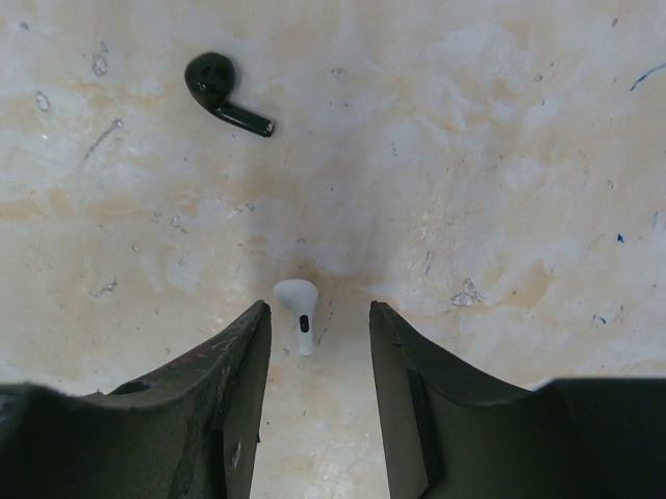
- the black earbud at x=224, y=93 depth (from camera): 5.2 in.
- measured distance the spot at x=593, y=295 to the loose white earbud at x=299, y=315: 4.6 in.
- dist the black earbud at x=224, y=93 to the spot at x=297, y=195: 1.6 in.
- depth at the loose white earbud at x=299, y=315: 6.3 in.
